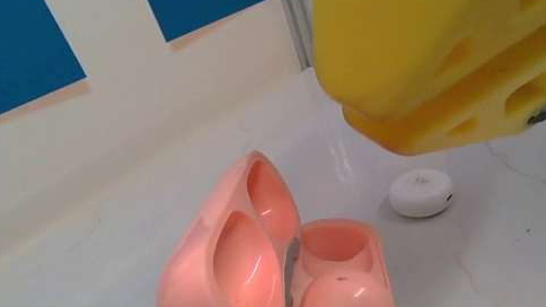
1. Would the test x < width / 2 evaluate to true for the flat white disc?
no
2. If the flat white disc is the target, which direction of camera turn would correct the aim, right or left?
right
